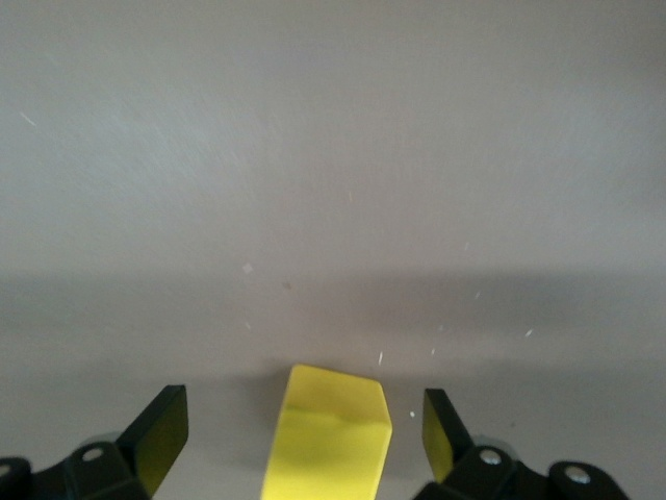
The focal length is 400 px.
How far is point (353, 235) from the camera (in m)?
0.214
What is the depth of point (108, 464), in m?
0.102
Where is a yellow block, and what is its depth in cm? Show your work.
Pixel: (334, 426)
Endpoints: (277, 430), (385, 455)
Size in pixels = sqrt((385 - 277)^2 + (455 - 430)^2) = 111 px
Physical size ≈ 4.8 cm
Depth = focal length * physical size / size in pixels = 400 * 4.8 / 111 = 17.3 cm
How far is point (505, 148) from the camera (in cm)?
20.8
